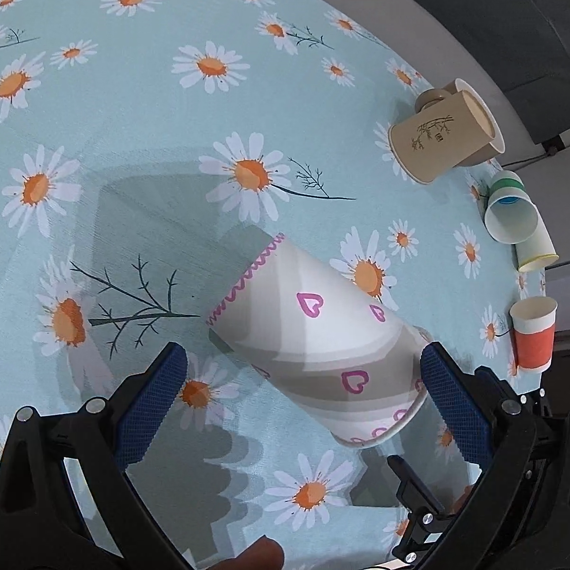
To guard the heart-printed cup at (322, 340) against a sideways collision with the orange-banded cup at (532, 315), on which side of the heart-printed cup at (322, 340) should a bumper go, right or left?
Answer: right
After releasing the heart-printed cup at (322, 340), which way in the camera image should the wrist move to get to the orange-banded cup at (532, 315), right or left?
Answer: right
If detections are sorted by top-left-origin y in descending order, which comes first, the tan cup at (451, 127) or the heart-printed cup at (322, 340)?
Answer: the heart-printed cup
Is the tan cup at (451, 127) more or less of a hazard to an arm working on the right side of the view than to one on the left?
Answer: more
